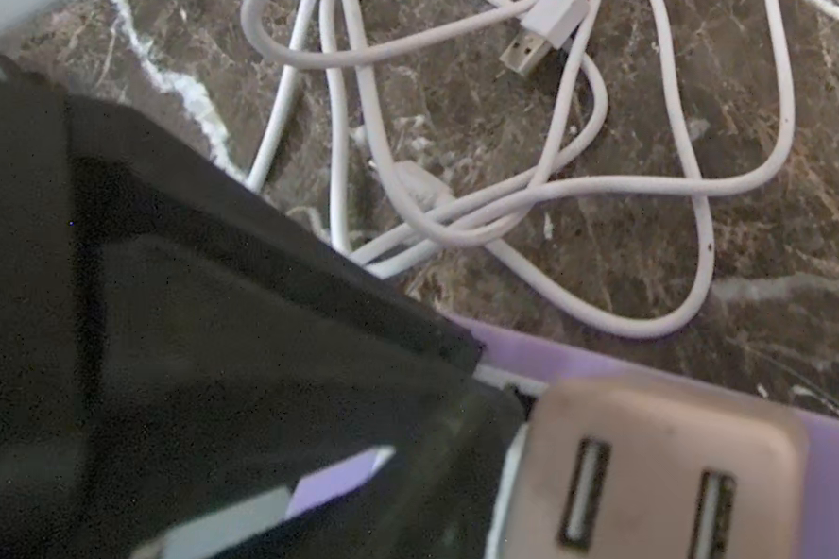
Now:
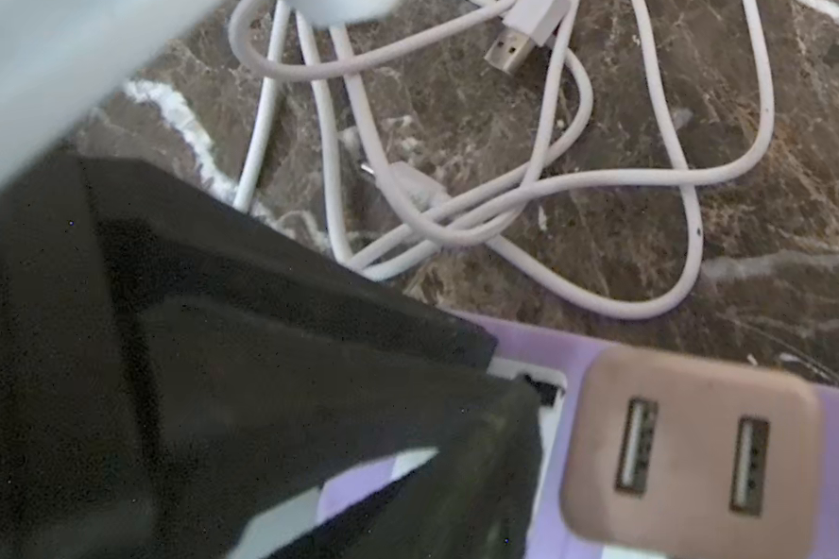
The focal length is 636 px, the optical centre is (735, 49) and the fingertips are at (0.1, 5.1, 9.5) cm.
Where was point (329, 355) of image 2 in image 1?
[302, 327]
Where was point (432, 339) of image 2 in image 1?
[415, 333]
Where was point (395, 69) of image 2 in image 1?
[412, 68]
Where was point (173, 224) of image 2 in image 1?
[155, 172]
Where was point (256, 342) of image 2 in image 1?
[225, 298]
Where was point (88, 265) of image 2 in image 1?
[55, 194]
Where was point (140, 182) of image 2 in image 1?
[126, 126]
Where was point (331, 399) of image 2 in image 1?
[297, 372]
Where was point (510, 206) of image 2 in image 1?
[514, 208]
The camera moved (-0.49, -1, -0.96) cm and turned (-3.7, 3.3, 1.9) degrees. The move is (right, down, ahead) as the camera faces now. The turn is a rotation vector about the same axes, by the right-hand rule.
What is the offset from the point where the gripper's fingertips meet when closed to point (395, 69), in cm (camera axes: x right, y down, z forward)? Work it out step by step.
In image 1: (412, 68)
Lens distortion: small
Without the rotation = (412, 68) rotated by (3.7, -3.3, -1.9) degrees = (365, 39)
Shift in x = 365 - 395 = -30 px
Pixels from centre = 365 - 735 = -370 px
Depth = (focal length * move right - pixels from centre * move ahead) / shift = (636 * (-0.49) - (-370) * (-0.96)) / (-30) = (-311.64 - 355.2) / (-30) = -666.84 / (-30) = 22.2 cm
Right of the camera = (x - centre x) * depth / focal length = (395 - 735) * 22.2 / 636 = -11.9 cm
Down from the camera = (y - centre y) * depth / focal length = (69 - 49) * 22.2 / 636 = 0.7 cm
Offset = (right, down, depth) - fingertips = (-11.9, 0.7, 22.2) - (0.1, 5.1, 9.5) = (-12.0, -4.4, 12.7) cm
Between the fingers? no
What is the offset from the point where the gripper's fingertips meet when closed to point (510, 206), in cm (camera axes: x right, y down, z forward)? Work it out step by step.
In image 1: (514, 208)
Lens distortion: small
Without the rotation = (514, 208) rotated by (3.7, -3.3, -1.9) degrees = (480, 176)
Shift in x = 480 - 510 = -30 px
Pixels from centre = 480 - 735 = -255 px
Depth = (focal length * move right - pixels from centre * move ahead) / shift = (636 * (-0.49) - (-255) * (-0.96)) / (-30) = (-311.64 - 244.8) / (-30) = -556.44 / (-30) = 18.5 cm
Right of the camera ~ -6.6 cm
Down from the camera ~ 4.3 cm
Offset = (right, down, depth) - fingertips = (-6.6, 4.3, 18.5) - (0.1, 5.1, 9.5) = (-6.7, -0.8, 9.0) cm
Between the fingers? no
